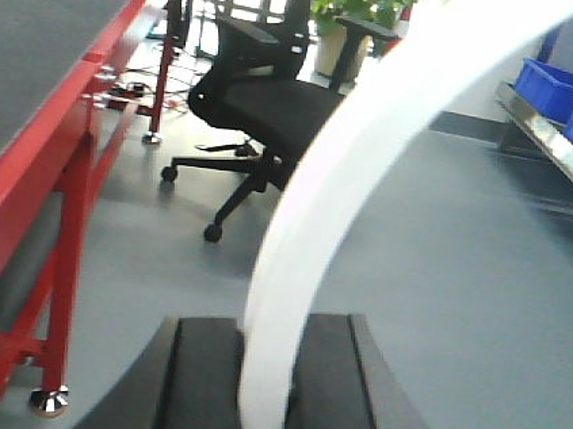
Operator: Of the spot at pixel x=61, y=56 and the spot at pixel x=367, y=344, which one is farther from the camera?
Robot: the spot at pixel x=61, y=56
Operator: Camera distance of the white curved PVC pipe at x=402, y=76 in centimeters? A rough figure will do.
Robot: 9cm
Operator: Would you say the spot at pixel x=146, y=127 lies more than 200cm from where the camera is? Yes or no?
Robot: yes
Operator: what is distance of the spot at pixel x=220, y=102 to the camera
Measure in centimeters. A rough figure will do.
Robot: 198cm
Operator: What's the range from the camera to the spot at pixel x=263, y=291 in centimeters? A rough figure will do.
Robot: 9cm
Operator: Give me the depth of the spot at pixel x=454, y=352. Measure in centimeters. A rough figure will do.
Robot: 189cm
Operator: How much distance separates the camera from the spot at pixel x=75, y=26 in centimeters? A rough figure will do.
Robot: 114cm
